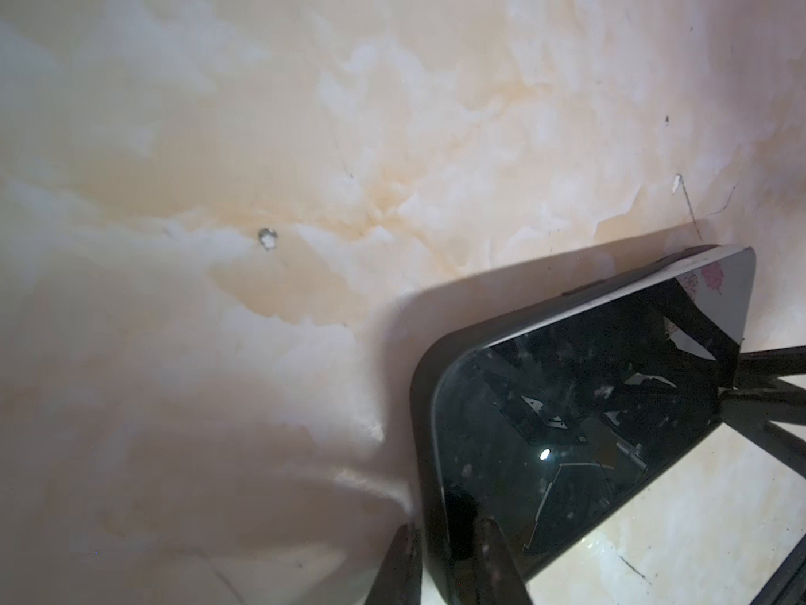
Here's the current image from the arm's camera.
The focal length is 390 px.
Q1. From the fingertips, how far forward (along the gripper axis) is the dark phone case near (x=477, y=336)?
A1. Looks like 2.0cm.

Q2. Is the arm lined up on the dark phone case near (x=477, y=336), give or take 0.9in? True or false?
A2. false

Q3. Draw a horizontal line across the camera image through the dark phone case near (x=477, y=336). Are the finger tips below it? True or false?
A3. True.

